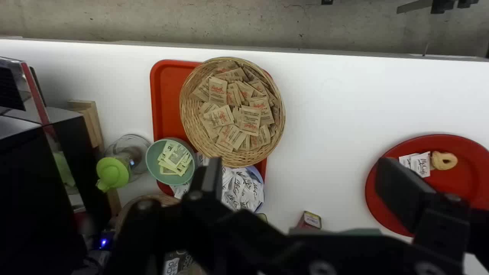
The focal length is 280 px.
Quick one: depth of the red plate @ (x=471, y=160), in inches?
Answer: Approx. 22.9 inches.
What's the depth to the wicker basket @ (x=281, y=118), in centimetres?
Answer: Approx. 55.7 centimetres.
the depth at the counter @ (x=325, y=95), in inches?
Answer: Approx. 23.7 inches.
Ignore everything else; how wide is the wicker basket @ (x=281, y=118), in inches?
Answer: Approx. 9.2 inches.
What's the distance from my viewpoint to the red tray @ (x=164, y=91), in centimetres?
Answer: Approx. 67.2 centimetres.
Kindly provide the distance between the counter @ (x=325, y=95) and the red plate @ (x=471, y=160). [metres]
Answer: Approx. 0.328 metres.
